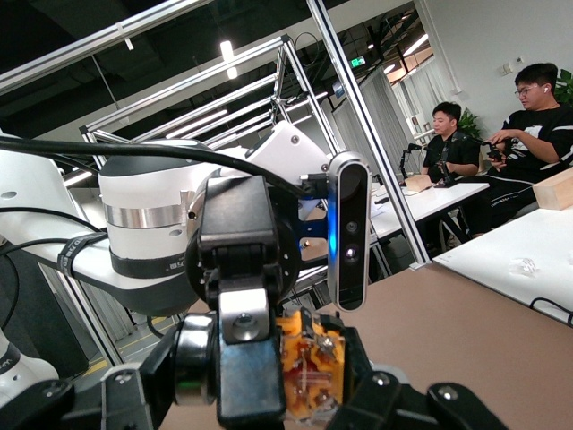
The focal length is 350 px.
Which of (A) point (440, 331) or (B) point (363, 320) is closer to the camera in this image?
(A) point (440, 331)

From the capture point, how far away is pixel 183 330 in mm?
136

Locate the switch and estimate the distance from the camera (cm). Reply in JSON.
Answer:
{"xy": [314, 376], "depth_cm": 12.8}

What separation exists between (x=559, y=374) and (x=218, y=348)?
2.370 ft

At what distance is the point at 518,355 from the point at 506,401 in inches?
5.02

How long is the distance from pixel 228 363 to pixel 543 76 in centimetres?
287.9

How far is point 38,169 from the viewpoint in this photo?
0.360 m

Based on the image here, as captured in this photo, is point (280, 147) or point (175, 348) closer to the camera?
point (175, 348)

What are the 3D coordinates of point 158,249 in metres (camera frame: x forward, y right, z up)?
(0.264, -0.099, -0.025)

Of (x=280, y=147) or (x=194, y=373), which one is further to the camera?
(x=280, y=147)

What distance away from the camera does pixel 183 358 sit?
0.129 m

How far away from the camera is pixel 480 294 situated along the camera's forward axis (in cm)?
94.0

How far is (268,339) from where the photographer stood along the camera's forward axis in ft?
0.420

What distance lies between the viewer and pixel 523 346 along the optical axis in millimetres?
695

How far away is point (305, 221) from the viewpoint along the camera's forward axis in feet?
0.801

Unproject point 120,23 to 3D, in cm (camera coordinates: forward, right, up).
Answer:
(117.2, -57.5, 65.8)

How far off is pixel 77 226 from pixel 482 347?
0.796 metres

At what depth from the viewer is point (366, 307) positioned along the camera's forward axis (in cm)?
115.6
